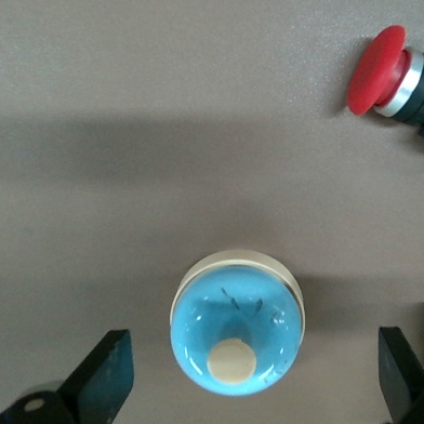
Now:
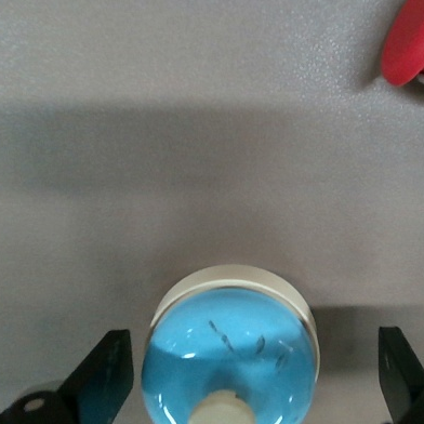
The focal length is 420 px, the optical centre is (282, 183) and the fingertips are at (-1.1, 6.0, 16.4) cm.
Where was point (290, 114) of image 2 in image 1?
[280, 134]
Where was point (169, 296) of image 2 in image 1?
[190, 273]
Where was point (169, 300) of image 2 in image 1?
[190, 275]
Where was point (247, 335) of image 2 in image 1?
[249, 299]
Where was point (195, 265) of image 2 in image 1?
[209, 249]
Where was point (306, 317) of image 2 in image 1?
[294, 288]
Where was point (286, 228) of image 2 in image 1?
[278, 221]
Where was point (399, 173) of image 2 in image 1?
[365, 178]
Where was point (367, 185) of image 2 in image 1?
[340, 187]
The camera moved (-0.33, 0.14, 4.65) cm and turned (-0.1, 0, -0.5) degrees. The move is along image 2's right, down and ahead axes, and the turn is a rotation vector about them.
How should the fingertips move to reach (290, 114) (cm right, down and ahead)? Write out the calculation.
In image 1: (280, 134)
Lens distortion: small
With the camera's turn undone = (280, 134) rotated by (0.1, 0, 0.5) degrees = (280, 133)
Shift in y = 133 - 114 = 19 px
Pixels from centre = 133 - 183 = -50 px
Depth = (focal length * move down - pixels from centre * move ahead) / shift = (420 * 0.14 - (-50) * 4.65) / 19 = (58.8 - (-232.5)) / 19 = 291.3 / 19 = 15.3 cm
Right of the camera = (x - centre x) * depth / focal length = (290 - 282) * 15.3 / 420 = 0.3 cm
Down from the camera = (y - centre y) * depth / focal length = (114 - 183) * 15.3 / 420 = -2.5 cm
Offset = (right, down, depth) - fingertips = (0.3, -2.5, 15.3) - (-1.1, 6.0, 16.4) = (1.4, -8.5, -1.1) cm
Is that point where the fingertips would close? no
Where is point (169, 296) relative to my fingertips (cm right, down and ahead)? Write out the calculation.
In image 1: (190, 273)
Lens distortion: small
With the camera's turn undone = (190, 273) rotated by (0.1, 0, 0.5) degrees = (189, 271)
Shift in y = 271 - 296 = -25 px
Pixels from centre = 271 - 183 = 88 px
Depth = (focal length * move down - pixels from centre * move ahead) / shift = (420 * 0.14 - 88 * 4.65) / (-25) = (58.8 - 409.2) / (-25) = -350.4 / (-25) = 14.0 cm
Right of the camera = (x - centre x) * depth / focal length = (169 - 282) * 14.0 / 420 = -3.8 cm
Down from the camera = (y - centre y) * depth / focal length = (296 - 183) * 14.0 / 420 = 3.8 cm
Offset = (right, down, depth) - fingertips = (-3.8, 3.8, 14.0) - (-1.1, 6.0, 16.4) = (-2.7, -2.2, -2.4) cm
Is that point where the fingertips would close? no
